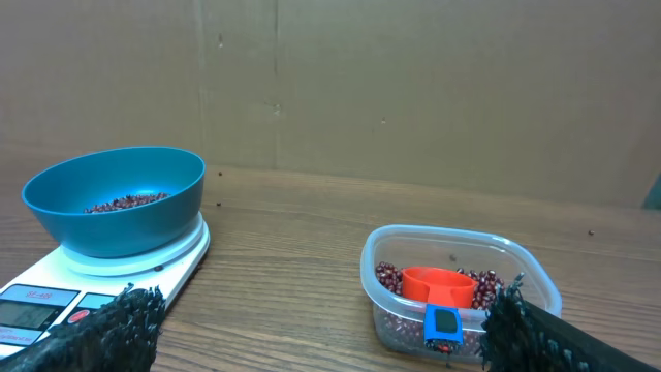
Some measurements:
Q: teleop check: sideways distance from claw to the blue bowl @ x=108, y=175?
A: 0.270 m to the left
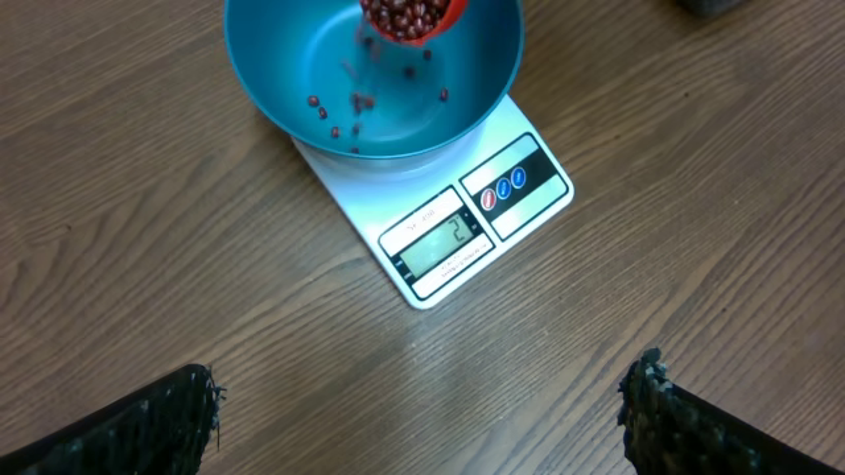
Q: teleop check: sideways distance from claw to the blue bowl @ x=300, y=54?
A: 0.084 m to the left
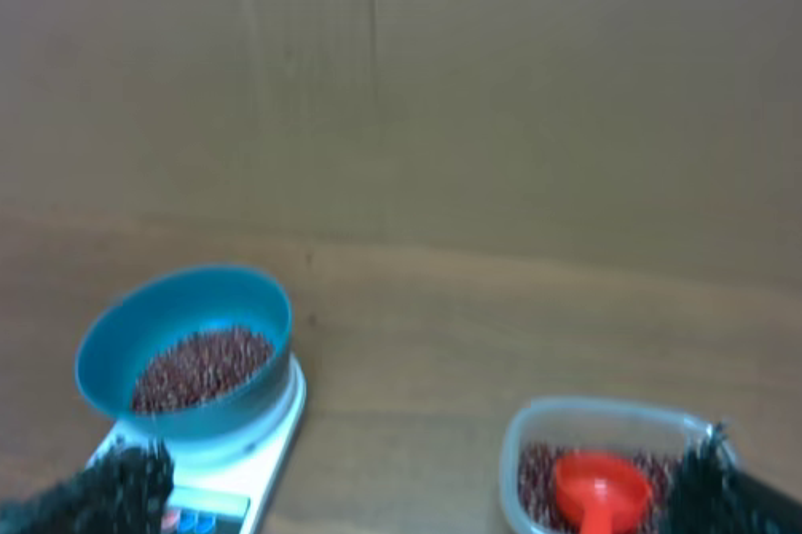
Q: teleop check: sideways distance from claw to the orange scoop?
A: 0.125 m to the right
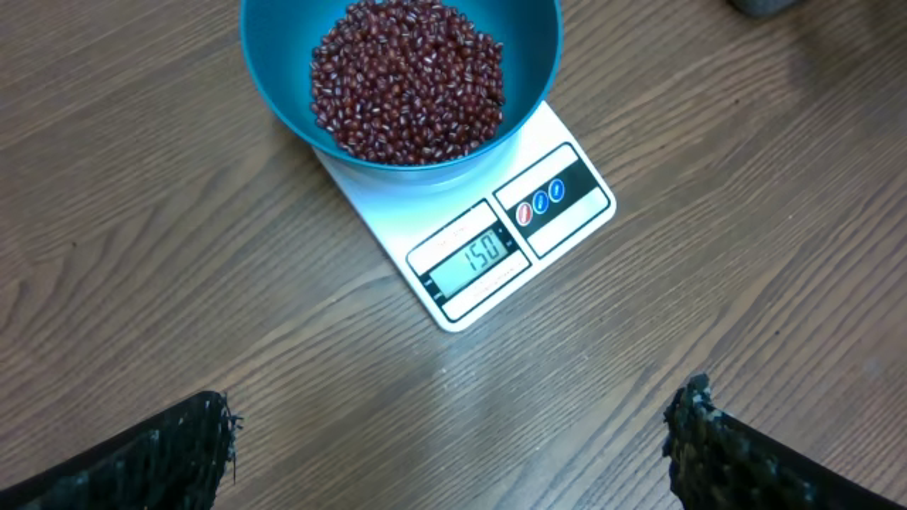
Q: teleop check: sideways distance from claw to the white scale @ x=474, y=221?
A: 0.013 m to the right
